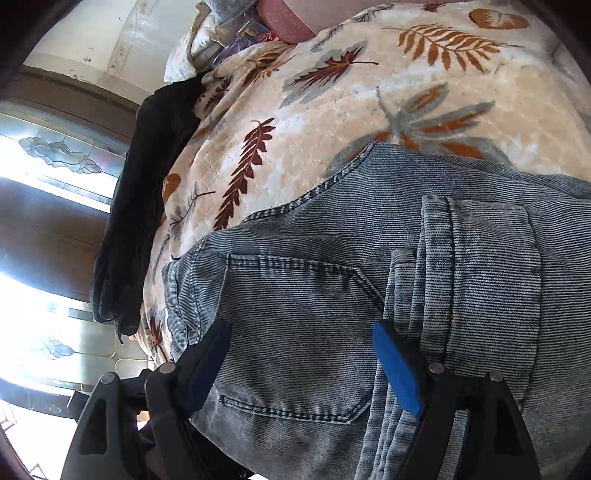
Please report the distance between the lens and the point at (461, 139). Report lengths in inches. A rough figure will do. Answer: 4 in.
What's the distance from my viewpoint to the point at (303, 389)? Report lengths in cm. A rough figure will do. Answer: 12 cm.
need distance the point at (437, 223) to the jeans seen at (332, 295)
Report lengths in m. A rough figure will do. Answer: 0.07 m.
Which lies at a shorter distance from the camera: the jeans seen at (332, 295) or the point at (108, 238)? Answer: The jeans seen at (332, 295).
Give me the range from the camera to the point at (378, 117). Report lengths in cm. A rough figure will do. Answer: 16 cm.
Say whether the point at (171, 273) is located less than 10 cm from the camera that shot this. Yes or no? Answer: No.
